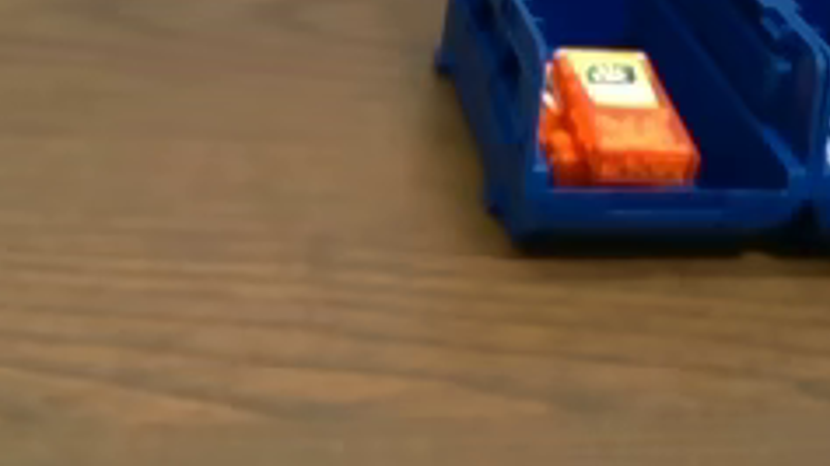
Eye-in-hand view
Does the orange candy @ (618, 117) stretch wider than 7.2 cm? (yes/no)
=> No.
